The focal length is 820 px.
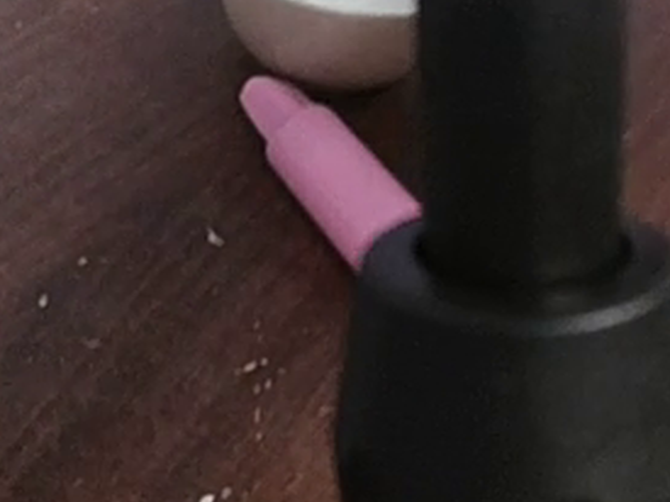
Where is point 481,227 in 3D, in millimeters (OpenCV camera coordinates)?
(7, -1, 37)

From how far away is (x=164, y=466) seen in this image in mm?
239

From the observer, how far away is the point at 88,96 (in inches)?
13.36

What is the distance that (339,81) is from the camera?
33.5 centimetres

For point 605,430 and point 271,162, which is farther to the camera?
point 271,162

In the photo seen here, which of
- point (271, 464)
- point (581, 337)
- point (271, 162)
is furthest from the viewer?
point (271, 162)

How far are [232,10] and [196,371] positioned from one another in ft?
0.49

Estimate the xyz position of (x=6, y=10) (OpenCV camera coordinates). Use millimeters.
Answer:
(-164, -113, 370)

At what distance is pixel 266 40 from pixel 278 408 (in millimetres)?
148

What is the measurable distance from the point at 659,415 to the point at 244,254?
0.864 feet

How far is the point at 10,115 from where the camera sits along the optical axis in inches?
12.80

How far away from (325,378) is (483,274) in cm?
23.3

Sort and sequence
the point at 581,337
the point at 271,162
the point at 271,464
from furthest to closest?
the point at 271,162 > the point at 271,464 > the point at 581,337

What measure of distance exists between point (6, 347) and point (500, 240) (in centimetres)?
25.2

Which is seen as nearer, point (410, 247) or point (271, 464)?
point (410, 247)

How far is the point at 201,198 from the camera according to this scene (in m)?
0.31

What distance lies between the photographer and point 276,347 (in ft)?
0.89

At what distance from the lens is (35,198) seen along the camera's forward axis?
11.78 inches

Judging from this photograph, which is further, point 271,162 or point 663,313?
point 271,162

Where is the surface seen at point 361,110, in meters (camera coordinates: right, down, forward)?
(0.011, -0.061, 0.356)

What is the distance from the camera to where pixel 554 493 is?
3.7 centimetres

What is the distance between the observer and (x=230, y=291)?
285 millimetres

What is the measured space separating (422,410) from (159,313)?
0.24m
